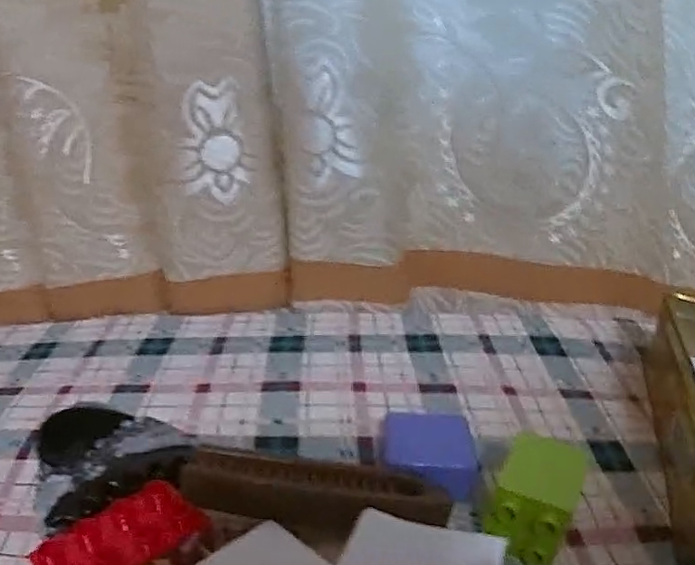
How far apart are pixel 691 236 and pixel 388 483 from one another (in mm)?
347

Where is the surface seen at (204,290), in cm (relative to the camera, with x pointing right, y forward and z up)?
(-10.0, 38.3, -0.4)

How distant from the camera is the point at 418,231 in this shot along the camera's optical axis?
40.3 cm

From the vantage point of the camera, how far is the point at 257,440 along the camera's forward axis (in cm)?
25.2

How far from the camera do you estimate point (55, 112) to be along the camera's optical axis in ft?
1.071

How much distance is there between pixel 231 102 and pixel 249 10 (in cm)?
6.1

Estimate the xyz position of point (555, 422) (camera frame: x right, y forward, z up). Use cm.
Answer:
(11.2, 27.5, -6.8)

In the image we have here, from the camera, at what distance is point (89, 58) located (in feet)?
1.046

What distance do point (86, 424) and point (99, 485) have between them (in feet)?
0.104

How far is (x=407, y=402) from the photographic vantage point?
283mm

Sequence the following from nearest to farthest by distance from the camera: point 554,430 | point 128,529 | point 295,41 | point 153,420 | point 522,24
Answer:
point 128,529, point 153,420, point 554,430, point 295,41, point 522,24

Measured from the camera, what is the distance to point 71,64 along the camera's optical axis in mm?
317

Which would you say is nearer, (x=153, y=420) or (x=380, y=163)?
(x=153, y=420)

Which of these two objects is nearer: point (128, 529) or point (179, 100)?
point (128, 529)

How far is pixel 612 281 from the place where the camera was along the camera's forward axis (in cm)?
40.1

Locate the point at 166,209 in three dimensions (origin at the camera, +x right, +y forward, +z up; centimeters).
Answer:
(-11.9, 35.8, 5.2)

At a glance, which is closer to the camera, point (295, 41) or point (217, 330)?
point (295, 41)

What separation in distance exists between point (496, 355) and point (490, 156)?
14.1 cm

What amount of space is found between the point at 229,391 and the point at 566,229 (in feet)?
0.873

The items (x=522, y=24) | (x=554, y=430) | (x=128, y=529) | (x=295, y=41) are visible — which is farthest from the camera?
(x=522, y=24)

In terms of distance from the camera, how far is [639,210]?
37.6 centimetres

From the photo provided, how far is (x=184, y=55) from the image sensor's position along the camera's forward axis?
312 millimetres

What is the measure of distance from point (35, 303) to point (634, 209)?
455 millimetres
